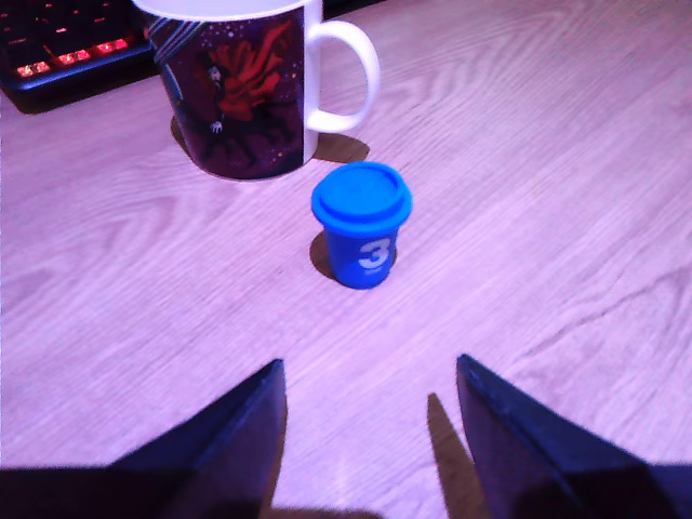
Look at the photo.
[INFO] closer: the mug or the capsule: the capsule
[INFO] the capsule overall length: 0.047 m
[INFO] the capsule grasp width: 0.033 m
